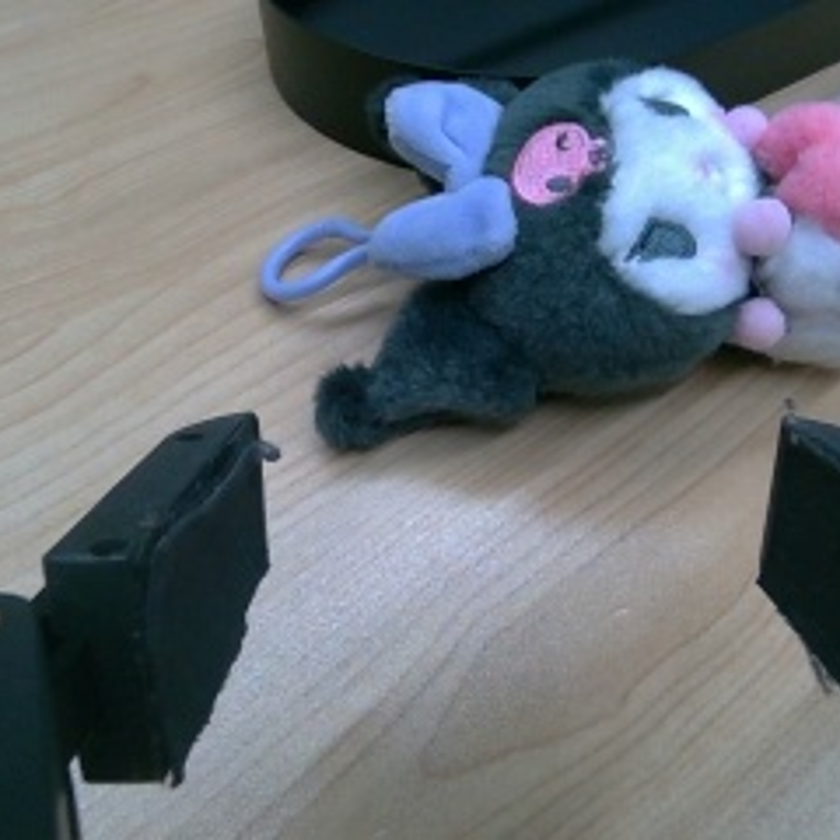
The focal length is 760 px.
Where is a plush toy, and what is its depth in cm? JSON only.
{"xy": [586, 236], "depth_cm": 13.7}
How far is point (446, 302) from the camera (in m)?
0.149
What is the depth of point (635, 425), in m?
0.162
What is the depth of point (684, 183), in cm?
13.8
